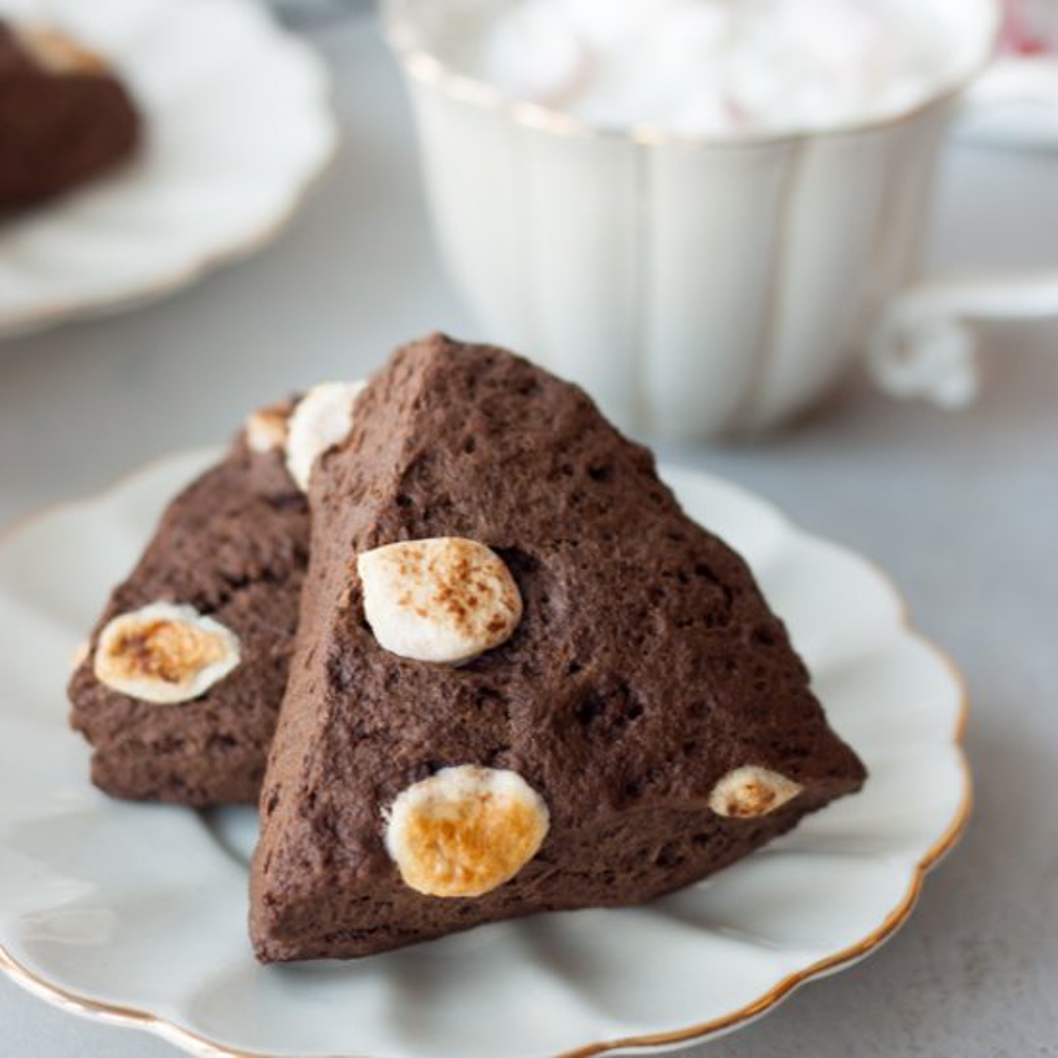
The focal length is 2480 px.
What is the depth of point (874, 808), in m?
0.321
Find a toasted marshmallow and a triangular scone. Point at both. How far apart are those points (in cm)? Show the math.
Toasted marshmallow: at (464, 830), depth ~ 28.2 cm
Triangular scone: at (533, 718), depth ~ 28.8 cm
Difference in the image plane ~ 1.5 cm
Depth difference = 28.8 - 28.2 = 0.6 cm
Straight-line distance = sqrt(difference in the image plane**2 + depth difference**2) = sqrt(1.5**2 + 0.6**2) = 1.6 cm
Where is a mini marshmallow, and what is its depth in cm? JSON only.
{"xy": [439, 599], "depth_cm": 28.7}
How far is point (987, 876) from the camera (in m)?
0.334
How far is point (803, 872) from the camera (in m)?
0.309
